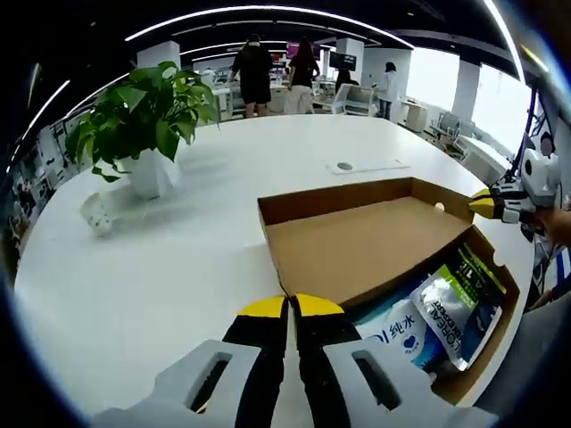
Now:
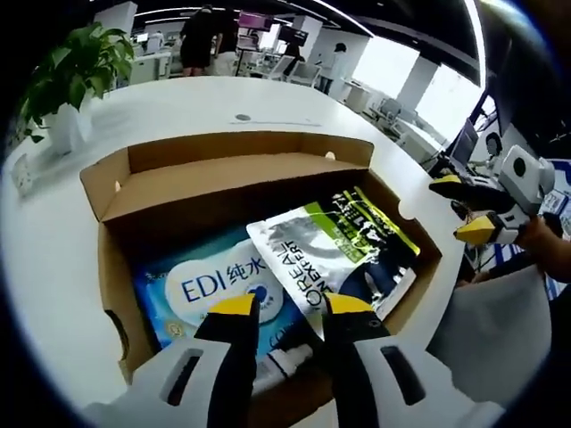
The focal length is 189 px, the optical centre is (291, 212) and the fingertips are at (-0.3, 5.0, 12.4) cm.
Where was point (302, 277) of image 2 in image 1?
[445, 326]
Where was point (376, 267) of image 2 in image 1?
[482, 310]
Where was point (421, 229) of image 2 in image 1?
[508, 273]
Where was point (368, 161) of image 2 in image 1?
[472, 218]
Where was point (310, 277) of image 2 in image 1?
[449, 325]
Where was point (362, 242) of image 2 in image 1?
[473, 291]
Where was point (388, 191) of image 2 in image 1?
[487, 244]
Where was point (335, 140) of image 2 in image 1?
[443, 192]
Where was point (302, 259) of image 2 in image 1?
[444, 313]
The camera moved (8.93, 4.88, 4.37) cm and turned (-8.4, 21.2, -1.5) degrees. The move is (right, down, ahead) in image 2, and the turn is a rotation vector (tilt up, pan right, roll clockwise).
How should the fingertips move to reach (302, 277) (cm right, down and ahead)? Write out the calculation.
Same point in image 1: (445, 326)
Lens distortion: too large to triangulate
Estimated depth ≈ 13.4 cm
Right of the camera ≈ 0.8 cm
Down from the camera ≈ 4.8 cm
Offset = (right, down, depth) - fingertips = (0.8, 4.8, 13.4) - (-0.3, 5.0, 12.4) = (1.1, -0.2, 1.0) cm
If I closed now, would that point be between the fingertips? maybe
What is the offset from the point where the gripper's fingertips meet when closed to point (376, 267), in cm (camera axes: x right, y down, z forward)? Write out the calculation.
Same point in image 1: (482, 310)
Lens distortion: too large to triangulate
Estimated depth ≈ 15.7 cm
Right of the camera ≈ 7.9 cm
Down from the camera ≈ 5.1 cm
Offset = (right, down, depth) - fingertips = (7.9, 5.1, 15.7) - (-0.3, 5.0, 12.4) = (8.2, 0.1, 3.3) cm
If I closed now, would that point be between the fingertips? no
